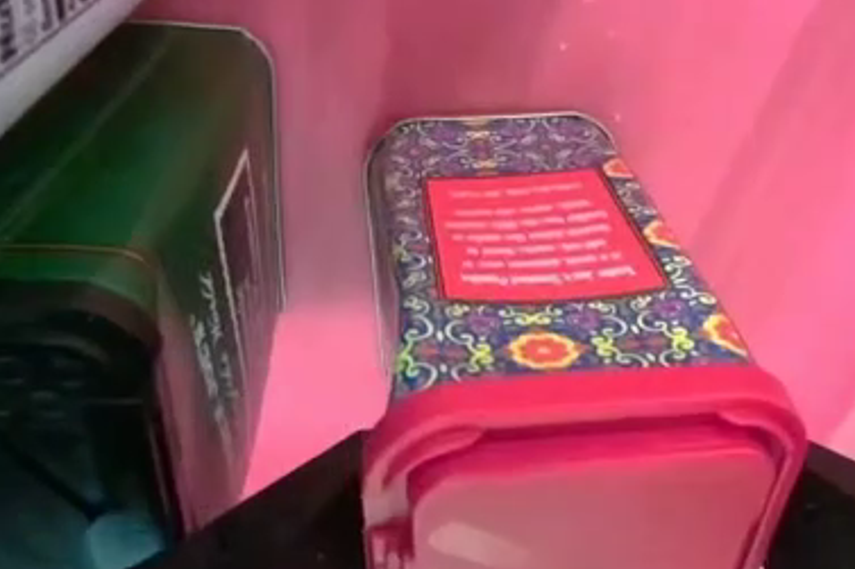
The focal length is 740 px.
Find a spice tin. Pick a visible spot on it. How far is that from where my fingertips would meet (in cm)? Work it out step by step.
Where the fingertips would meet: pixel (568, 457), depth: about 11.0 cm
Spice tin: pixel (540, 275), depth: about 9.2 cm
Forward = object depth - fingertip depth = 9.2 - 11.0 = -1.8 cm
Right of the fingertips: about -0.5 cm
Down from the fingertips: about -2.6 cm
Straight-line distance = sqrt(forward^2 + right^2 + down^2) = sqrt((-1.8)^2 + (-0.5)^2 + (-2.6)^2) = 3.2 cm
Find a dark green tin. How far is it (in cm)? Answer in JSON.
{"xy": [66, 345], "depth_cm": 5.8}
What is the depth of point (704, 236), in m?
0.156
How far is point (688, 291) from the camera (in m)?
0.091
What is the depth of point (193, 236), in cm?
7.8
